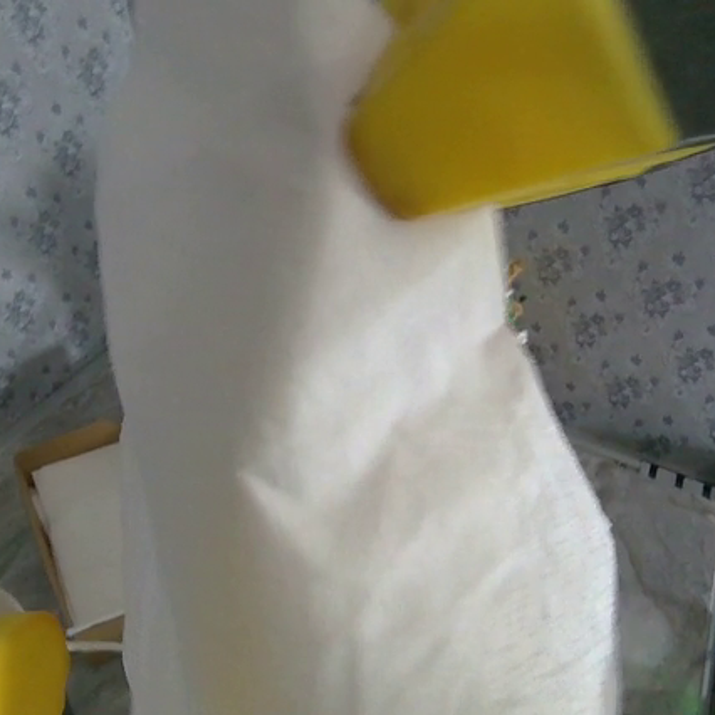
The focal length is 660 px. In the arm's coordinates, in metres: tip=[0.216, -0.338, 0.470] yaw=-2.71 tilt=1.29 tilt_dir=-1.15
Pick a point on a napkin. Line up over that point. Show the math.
Napkin: pixel (341, 504)
Going straight down, the gripper lands at: (391, 651)
Gap right in the picture ≈ -0.007 m
Gap up in the picture ≈ 0.010 m
Picture right, in the arm's axes = (cos(yaw), sin(yaw)) = (cos(-2.71), sin(-2.71)) = (-0.908, -0.418)
Picture up, in the arm's axes = (-sin(yaw), cos(yaw)) = (0.418, -0.908)
Move = gap right · picture right + gap up · picture up = -0.007 · (-0.908, -0.418) + 0.010 · (0.418, -0.908) = (0.011, -0.006) m
Goal = tip + move = (0.216, -0.338) + (0.011, -0.006) = (0.227, -0.344) m
Distance to move = √(0.011² + (-0.006)²) = 0.013 m
Lined up to begin with (within 0.02 m)? 0.013 < 0.02, so yes
